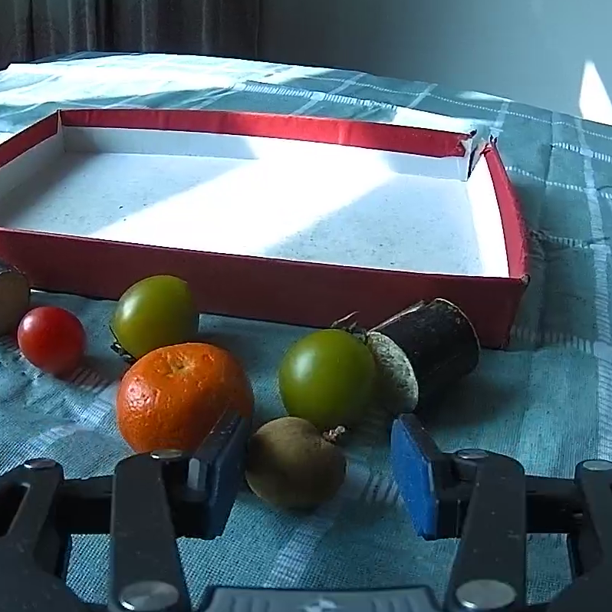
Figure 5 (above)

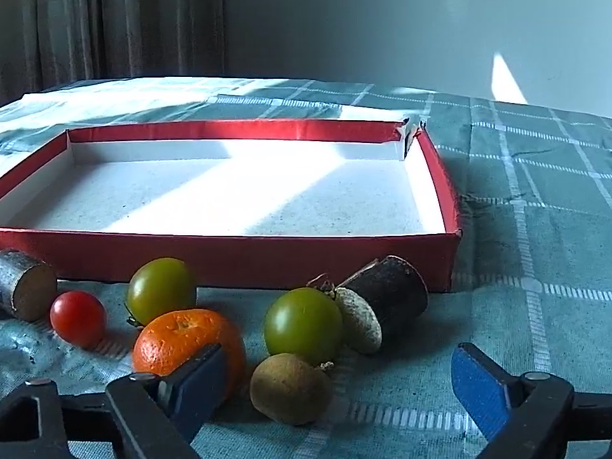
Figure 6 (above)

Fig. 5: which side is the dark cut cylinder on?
Right.
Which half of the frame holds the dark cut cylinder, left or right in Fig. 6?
Left.
